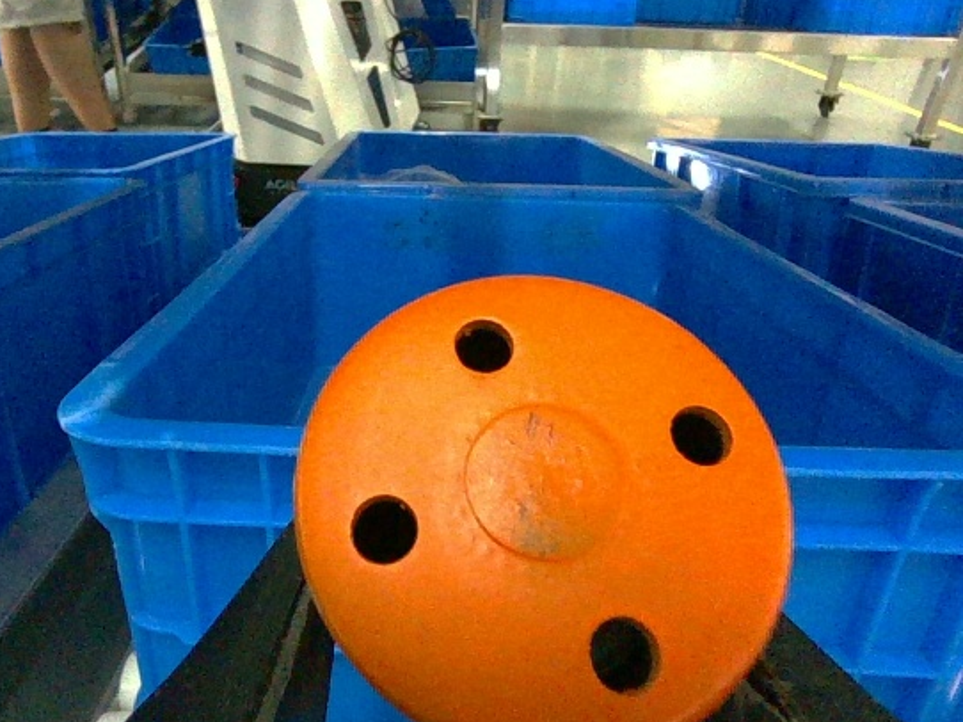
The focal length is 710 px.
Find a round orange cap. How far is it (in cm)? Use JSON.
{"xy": [541, 488], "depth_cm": 6.3}
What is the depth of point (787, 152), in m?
1.041
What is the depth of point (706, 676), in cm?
6.3
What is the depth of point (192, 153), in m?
0.853
